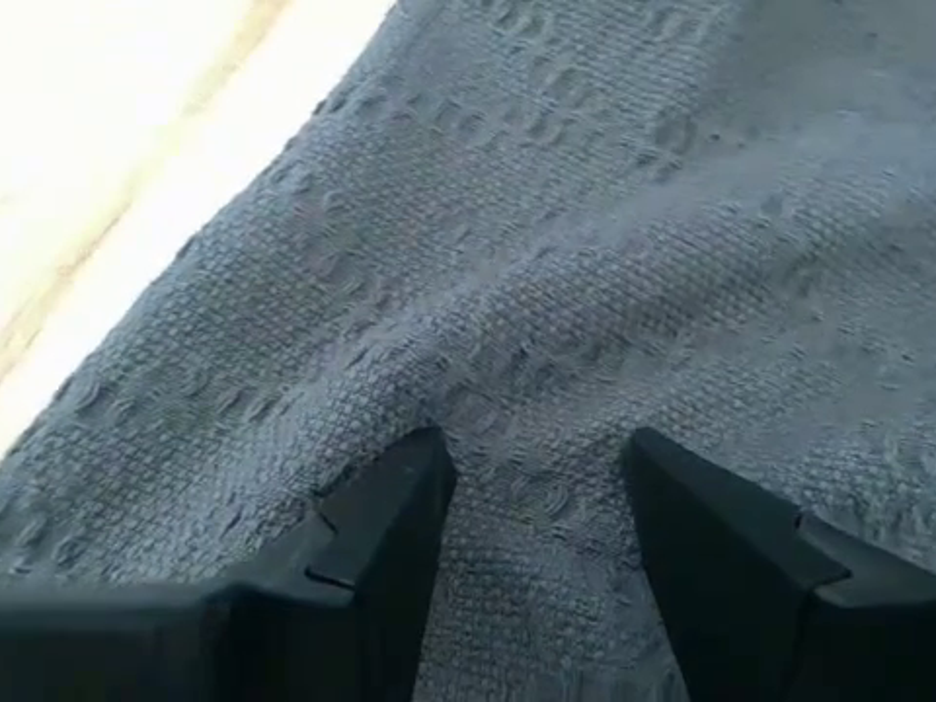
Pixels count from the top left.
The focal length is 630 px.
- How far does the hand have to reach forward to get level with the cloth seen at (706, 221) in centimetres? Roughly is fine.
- The cloth is 3 cm ahead.
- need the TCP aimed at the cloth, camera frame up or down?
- Up, in the camera frame.
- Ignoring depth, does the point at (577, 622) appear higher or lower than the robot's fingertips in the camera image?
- The point at (577, 622) is lower in the camera image.
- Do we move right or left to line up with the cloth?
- Right, that's it.
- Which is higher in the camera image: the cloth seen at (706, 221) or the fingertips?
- The cloth seen at (706, 221) is higher in the camera image.
